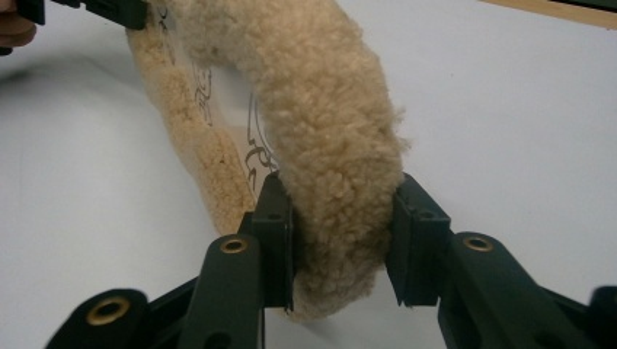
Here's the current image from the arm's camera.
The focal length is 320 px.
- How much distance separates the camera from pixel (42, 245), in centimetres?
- Estimated at 17.7 cm.
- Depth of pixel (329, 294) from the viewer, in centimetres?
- Around 8.8 cm.
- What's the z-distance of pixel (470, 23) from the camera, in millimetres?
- The depth is 334 mm.
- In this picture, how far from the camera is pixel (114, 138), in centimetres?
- Around 23.4 cm.
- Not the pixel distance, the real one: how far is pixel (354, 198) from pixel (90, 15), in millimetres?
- My estimate is 444 mm.
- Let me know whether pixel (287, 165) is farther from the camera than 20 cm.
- nope
